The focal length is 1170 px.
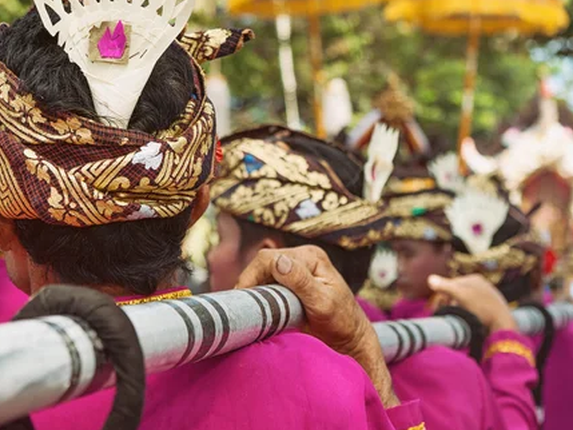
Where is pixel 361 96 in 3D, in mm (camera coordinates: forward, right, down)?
(13593, 866, -1368)

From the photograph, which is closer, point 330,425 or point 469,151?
point 330,425

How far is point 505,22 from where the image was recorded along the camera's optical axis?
977cm

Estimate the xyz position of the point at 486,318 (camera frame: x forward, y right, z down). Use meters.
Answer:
(3.55, 0.60, 0.31)

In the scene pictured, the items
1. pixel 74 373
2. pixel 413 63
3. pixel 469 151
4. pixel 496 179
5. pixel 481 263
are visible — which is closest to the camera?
pixel 74 373

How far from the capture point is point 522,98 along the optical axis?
16716 millimetres

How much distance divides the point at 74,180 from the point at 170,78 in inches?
11.1

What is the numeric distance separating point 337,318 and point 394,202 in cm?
288

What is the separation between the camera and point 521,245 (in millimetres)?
5158

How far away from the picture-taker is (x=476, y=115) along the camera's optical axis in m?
14.9

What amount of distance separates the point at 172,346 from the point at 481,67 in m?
15.0

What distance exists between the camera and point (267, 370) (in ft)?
6.30

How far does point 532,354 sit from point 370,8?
1171 centimetres

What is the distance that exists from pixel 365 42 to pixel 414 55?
138 centimetres

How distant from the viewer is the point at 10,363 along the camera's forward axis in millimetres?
1150

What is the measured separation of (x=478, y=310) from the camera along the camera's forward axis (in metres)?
3.53

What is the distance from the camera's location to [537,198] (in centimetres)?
1010

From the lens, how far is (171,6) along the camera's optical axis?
1939 mm

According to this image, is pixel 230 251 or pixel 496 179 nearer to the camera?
pixel 230 251

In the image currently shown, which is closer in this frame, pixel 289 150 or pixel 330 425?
pixel 330 425

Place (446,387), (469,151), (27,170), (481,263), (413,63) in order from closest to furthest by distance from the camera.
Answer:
1. (27,170)
2. (446,387)
3. (481,263)
4. (469,151)
5. (413,63)

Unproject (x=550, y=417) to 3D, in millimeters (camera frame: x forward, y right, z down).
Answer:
(5050, 1133, 867)

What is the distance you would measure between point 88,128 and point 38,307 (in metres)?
0.55
